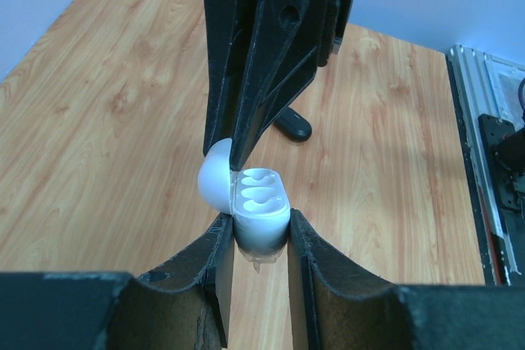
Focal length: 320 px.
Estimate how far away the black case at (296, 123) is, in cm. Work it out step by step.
Actual size ≈ 3.7 cm
Edges: (286, 136), (302, 117)
Size in the image = √((302 − 286)² + (136 − 117)²) = 25 px
Depth = focal length × actual size / size in the image = 320 × 3.7 / 25 = 47.4 cm
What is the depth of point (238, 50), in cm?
14.8
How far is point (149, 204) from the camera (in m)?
0.383
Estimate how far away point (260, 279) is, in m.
0.369
